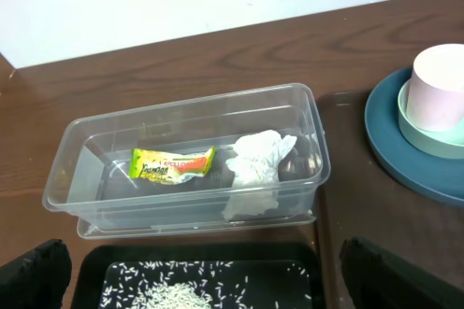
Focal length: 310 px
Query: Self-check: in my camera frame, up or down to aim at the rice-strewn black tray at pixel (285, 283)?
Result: down
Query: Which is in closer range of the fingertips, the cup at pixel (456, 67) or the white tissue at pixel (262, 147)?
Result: the white tissue
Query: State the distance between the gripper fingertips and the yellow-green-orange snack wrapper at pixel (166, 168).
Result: around 33.4 cm
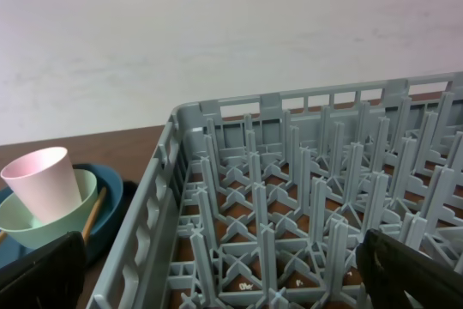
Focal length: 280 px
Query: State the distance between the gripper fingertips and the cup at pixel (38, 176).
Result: around 29.8 cm
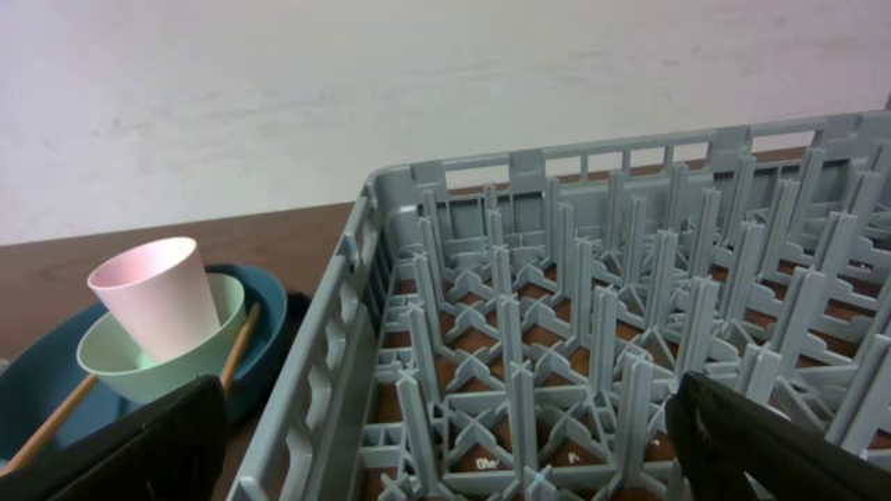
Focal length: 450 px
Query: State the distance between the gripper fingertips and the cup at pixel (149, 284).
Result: around 29.7 cm
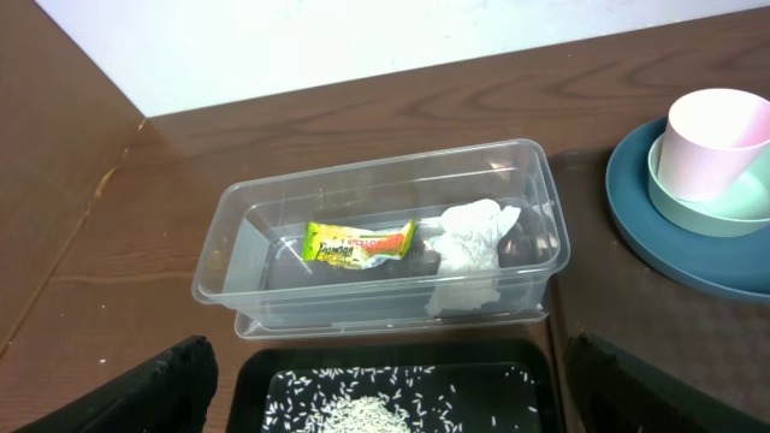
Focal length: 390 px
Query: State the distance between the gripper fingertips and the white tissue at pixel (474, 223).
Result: around 31.3 cm
